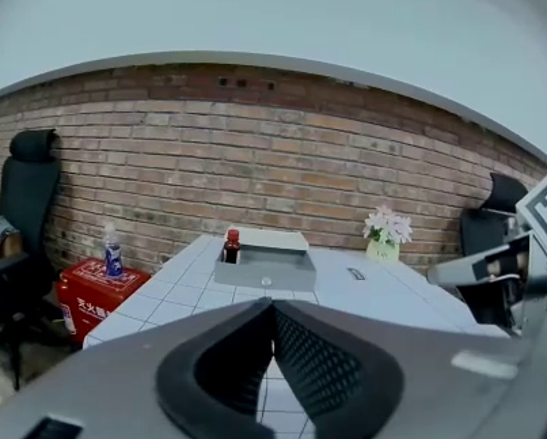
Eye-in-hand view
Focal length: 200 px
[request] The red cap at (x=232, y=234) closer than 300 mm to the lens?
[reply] No.
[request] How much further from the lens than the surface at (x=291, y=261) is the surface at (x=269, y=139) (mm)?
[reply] 141 mm.
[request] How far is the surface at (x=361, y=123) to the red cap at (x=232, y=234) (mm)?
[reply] 675 mm.
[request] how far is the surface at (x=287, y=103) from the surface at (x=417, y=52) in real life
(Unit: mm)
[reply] 574 mm.
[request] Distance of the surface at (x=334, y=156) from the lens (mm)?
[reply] 773 mm.
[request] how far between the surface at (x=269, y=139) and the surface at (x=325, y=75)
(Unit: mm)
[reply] 335 mm.
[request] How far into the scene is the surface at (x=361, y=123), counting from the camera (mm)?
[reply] 749 mm.
